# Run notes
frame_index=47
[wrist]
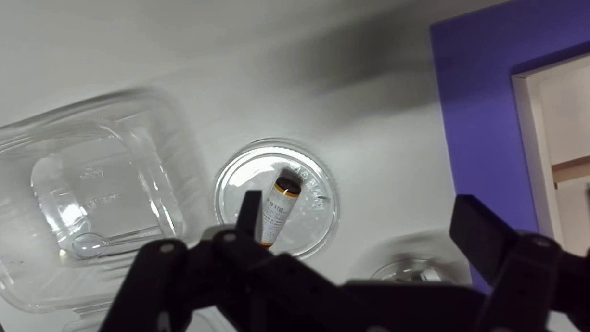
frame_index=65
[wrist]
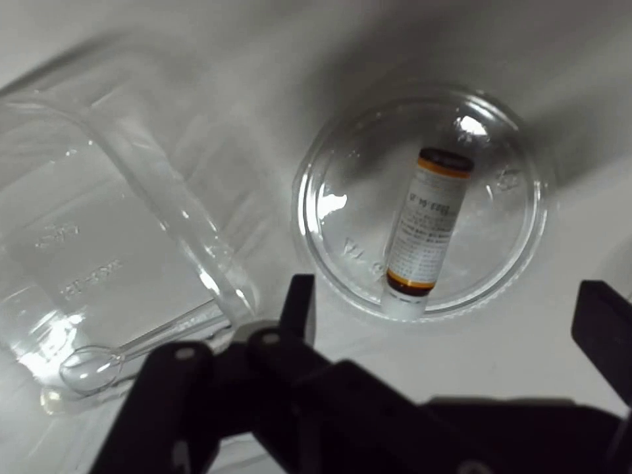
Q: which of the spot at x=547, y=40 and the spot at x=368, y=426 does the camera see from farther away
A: the spot at x=547, y=40
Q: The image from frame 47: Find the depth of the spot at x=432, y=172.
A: 12.1 inches
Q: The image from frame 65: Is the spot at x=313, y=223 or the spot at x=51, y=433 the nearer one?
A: the spot at x=313, y=223
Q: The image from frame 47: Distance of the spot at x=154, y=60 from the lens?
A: 12.1 inches
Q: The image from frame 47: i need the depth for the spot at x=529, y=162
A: 11.4 inches
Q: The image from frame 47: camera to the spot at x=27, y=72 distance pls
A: 12.7 inches
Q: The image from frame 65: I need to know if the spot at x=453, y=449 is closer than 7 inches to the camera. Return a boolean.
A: true
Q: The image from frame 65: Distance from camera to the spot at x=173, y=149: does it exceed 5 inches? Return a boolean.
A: true
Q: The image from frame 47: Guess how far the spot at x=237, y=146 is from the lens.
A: 12.6 inches
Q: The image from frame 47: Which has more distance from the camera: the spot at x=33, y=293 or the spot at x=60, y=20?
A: the spot at x=33, y=293
